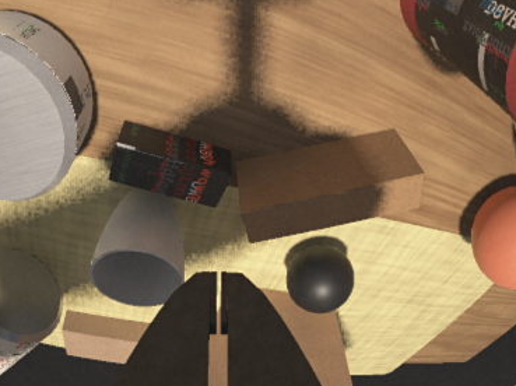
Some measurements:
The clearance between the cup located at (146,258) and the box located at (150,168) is 0.9 centimeters.
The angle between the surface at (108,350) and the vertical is 90°.
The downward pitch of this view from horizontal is 49°.
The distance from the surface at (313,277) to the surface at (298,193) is 6.7 centimeters.
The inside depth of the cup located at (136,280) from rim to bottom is 4.8 centimeters.
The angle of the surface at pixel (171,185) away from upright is 90°.
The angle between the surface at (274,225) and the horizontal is 0°.
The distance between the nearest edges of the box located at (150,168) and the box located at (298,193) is 0.5 centimeters.
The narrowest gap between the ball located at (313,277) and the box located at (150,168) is 6.6 centimeters.
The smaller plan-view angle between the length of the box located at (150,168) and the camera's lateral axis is 24°.
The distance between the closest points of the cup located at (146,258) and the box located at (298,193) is 3.2 centimeters.
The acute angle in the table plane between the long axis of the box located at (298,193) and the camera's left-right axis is 11°.
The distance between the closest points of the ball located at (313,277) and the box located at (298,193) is 4.2 centimeters.
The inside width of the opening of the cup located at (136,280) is 4.3 centimeters.
